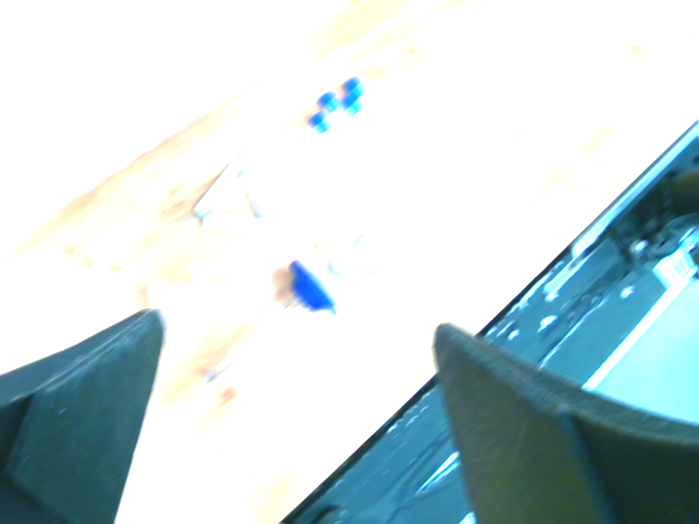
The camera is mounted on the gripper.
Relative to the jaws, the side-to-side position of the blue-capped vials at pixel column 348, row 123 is 42 mm right.
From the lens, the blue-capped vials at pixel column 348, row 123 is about 440 mm away.
